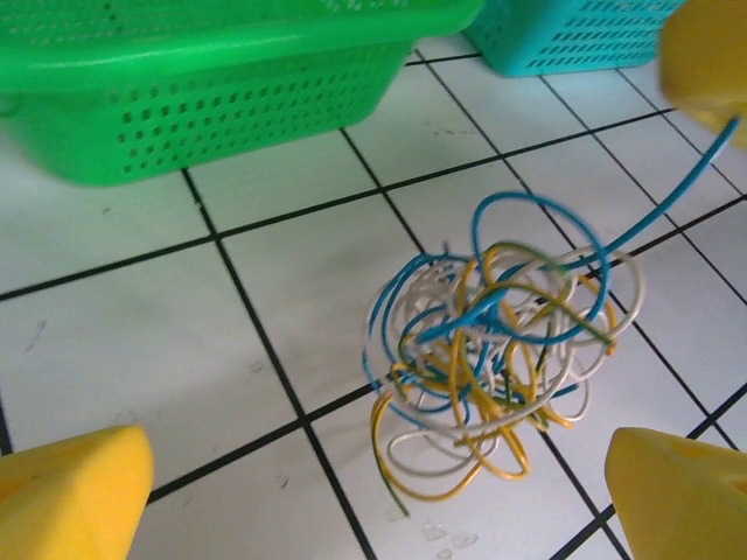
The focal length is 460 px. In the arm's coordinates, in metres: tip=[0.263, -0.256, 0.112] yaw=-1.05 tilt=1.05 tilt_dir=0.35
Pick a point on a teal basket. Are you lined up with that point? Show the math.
Teal basket: at (525, 37)
Where the gripper would land if lowered vertically: (301, 508)
Error right in the picture ≈ 0.128 m
Error up in the picture ≈ 0.301 m
Picture right, in the arm's axes = (cos(yaw), sin(yaw)) = (cos(-1.05), sin(-1.05)) = (0.498, -0.867)
Picture up, in the arm's axes = (-sin(yaw), cos(yaw)) = (0.867, 0.498)
Move = error right * picture right + error up * picture up = 0.128 * (0.498, -0.867) + 0.301 * (0.867, 0.498) = (0.325, 0.039) m
Goal = tip + move = (0.263, -0.256) + (0.325, 0.039) = (0.588, -0.217) m
Distance to move = sqrt(0.325^2 + 0.039^2) = 0.327 m
Lined up (within 0.02 m)? 0.327 >= 0.02, so no
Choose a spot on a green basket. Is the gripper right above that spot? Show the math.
Green basket: at (95, 117)
Where the gripper would land if lowered vertically: (301, 508)
Error right in the picture ≈ -0.097 m
Error up in the picture ≈ 0.122 m
Picture right, in the arm's axes = (cos(yaw), sin(yaw)) = (cos(-1.05), sin(-1.05)) = (0.498, -0.867)
Picture up, in the arm's axes = (-sin(yaw), cos(yaw)) = (0.867, 0.498)
Move = error right * picture right + error up * picture up = -0.097 * (0.498, -0.867) + 0.122 * (0.867, 0.498) = (0.057, 0.145) m
Goal = tip + move = (0.263, -0.256) + (0.057, 0.145) = (0.320, -0.111) m
Distance to move = sqrt(0.057^2 + 0.145^2) = 0.156 m
Lined up (within 0.02 m)? 0.156 >= 0.02, so no
